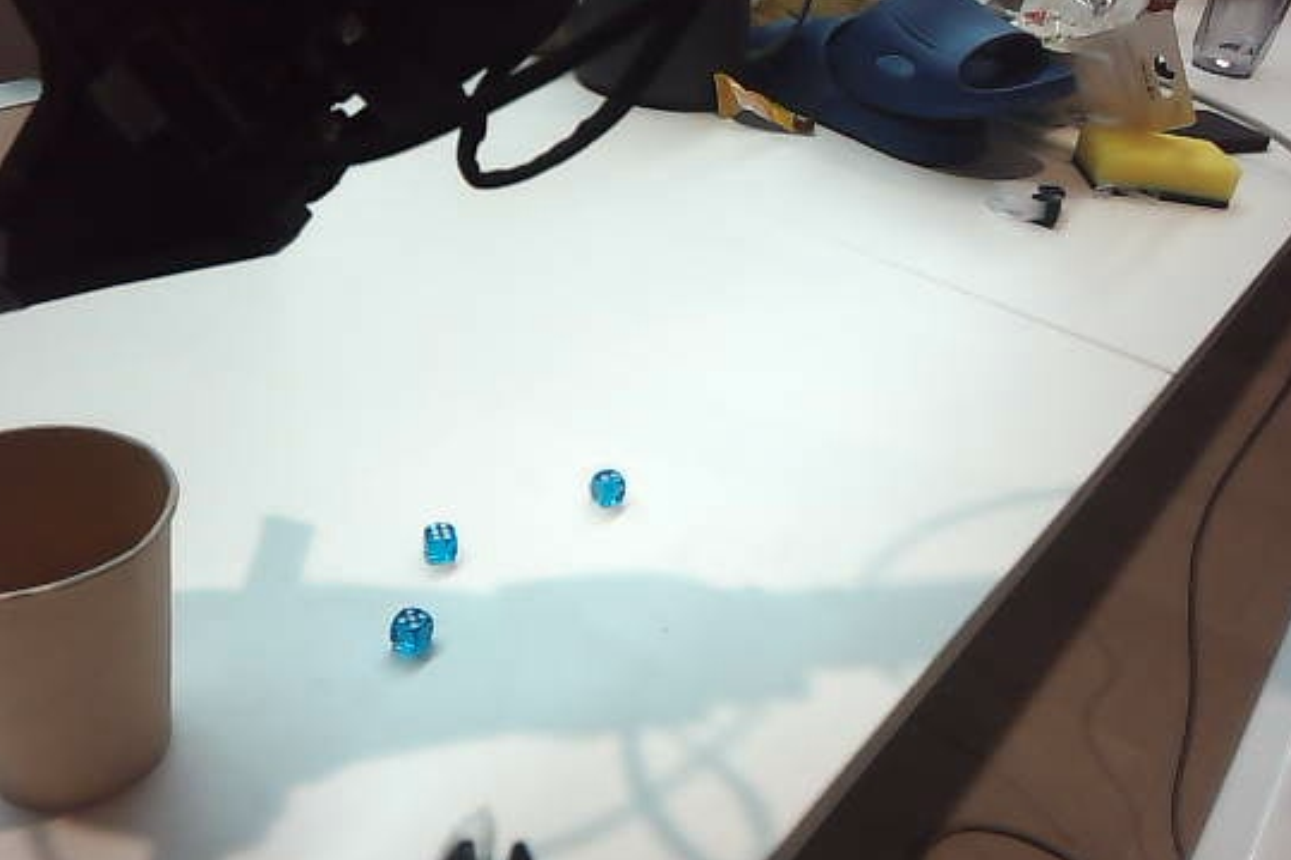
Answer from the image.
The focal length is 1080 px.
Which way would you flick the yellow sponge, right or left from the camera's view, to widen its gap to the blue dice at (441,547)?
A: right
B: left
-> A
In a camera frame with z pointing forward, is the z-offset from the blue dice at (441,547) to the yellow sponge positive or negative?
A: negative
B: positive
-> B
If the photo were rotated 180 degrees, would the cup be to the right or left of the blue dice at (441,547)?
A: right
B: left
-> A
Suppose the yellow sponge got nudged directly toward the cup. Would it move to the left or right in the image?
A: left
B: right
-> A
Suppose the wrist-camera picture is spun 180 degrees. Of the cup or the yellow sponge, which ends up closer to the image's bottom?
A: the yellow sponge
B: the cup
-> A
